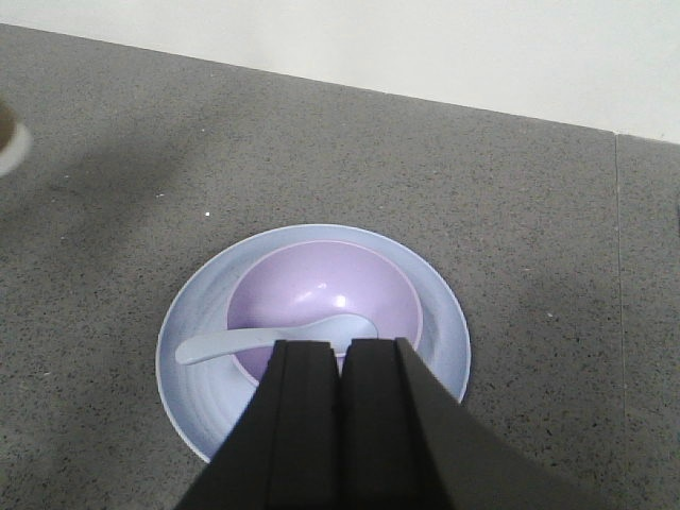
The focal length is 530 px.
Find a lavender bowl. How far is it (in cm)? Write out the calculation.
Pixel: (312, 281)
Endpoints: (239, 280), (418, 298)
Span in pixels = √((418 − 239)² + (298 − 280)²) = 180 px
Physical span ≈ 12.6 cm
Depth = focal length × physical span ÷ span in pixels = 530 × 12.6 ÷ 180 = 37.1 cm
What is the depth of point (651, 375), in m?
0.389
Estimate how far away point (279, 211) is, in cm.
51.2
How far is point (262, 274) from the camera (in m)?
0.387
